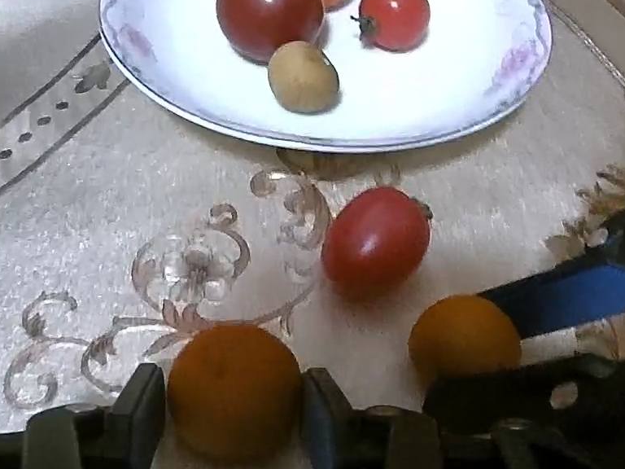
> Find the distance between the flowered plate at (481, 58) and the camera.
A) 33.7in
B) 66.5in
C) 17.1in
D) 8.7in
D
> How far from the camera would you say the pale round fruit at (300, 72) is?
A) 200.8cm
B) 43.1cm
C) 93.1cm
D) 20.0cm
D
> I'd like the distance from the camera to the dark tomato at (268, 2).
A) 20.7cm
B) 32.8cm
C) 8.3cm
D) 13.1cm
A
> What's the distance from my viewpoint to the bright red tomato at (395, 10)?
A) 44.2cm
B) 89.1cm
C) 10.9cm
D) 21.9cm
D
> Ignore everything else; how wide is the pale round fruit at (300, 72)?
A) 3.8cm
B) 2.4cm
B
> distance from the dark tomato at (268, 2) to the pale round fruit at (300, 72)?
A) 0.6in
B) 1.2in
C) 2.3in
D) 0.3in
B
